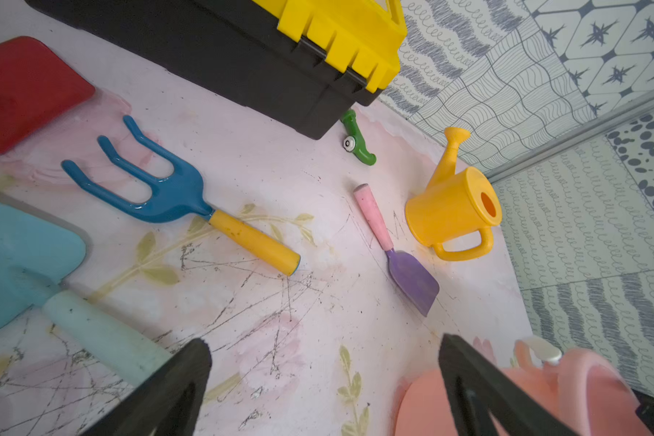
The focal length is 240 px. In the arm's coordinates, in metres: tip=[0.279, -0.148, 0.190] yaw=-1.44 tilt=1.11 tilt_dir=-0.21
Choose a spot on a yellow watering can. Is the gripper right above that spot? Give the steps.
Yellow watering can: pixel (456, 208)
Going straight down, the gripper lands at: (219, 360)
Error right in the image: about 0.291 m
Error up in the image: about 0.192 m
Image right, in the arm's axes = (cos(yaw), sin(yaw)) = (cos(-1.44), sin(-1.44)) = (0.130, -0.991)
Image up, in the arm's axes = (-sin(yaw), cos(yaw)) = (0.991, 0.130)
Move = error right * image right + error up * image up = 0.291 * (0.130, -0.991) + 0.192 * (0.991, 0.130) = (0.228, -0.263) m
Goal = tip + move = (0.279, -0.148) + (0.228, -0.263) = (0.507, -0.411) m
Length of the move = sqrt(0.228^2 + (-0.263)^2) = 0.348 m
Lined up (within 0.02 m)? 0.348 >= 0.02, so no
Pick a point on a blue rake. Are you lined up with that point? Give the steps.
Blue rake: pixel (175, 198)
Going straight down, the gripper lands at: (219, 360)
Error right in the image: about -0.070 m
Error up in the image: about 0.125 m
Image right, in the arm's axes = (cos(yaw), sin(yaw)) = (cos(-1.44), sin(-1.44)) = (0.130, -0.991)
Image up, in the arm's axes = (-sin(yaw), cos(yaw)) = (0.991, 0.130)
Move = error right * image right + error up * image up = -0.070 * (0.130, -0.991) + 0.125 * (0.991, 0.130) = (0.115, 0.086) m
Goal = tip + move = (0.279, -0.148) + (0.115, 0.086) = (0.394, -0.062) m
Length of the move = sqrt(0.115^2 + 0.086^2) = 0.144 m
Lined up (within 0.02 m)? 0.144 >= 0.02, so no
